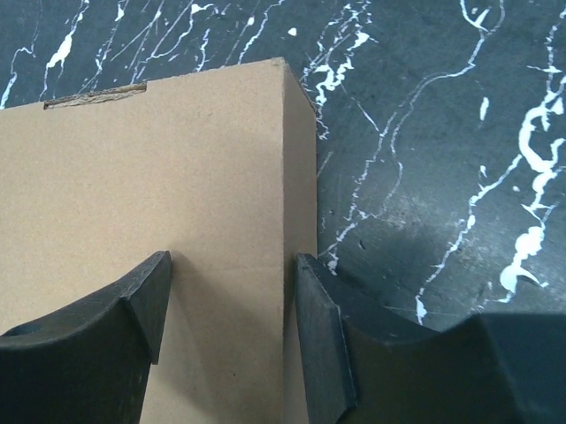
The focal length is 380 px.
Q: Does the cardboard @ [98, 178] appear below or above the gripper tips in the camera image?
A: Above.
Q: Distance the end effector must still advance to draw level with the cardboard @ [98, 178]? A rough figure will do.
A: 4cm.
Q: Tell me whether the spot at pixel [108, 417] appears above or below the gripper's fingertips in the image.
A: Below.
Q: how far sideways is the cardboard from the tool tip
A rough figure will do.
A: Left: 6cm.
